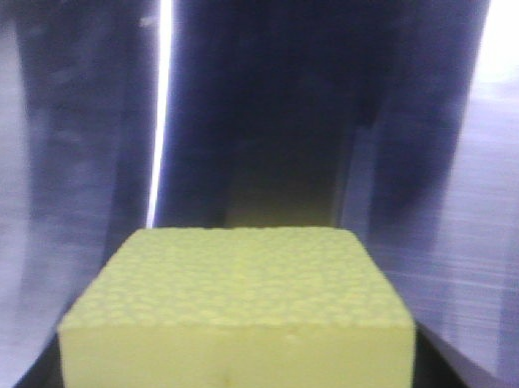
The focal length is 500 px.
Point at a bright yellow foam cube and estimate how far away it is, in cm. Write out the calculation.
Position in the image: (237, 339)
Opposite edges: (60, 353), (414, 353)
Size in pixels = 414 − 60 = 354 px
Actual size ≈ 5.3 cm
Distance = focal length × actual size / size in pixels = 500 × 5.3 / 354 = 7.5 cm
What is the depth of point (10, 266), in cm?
22.2
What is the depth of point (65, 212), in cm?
21.7
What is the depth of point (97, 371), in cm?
7.6
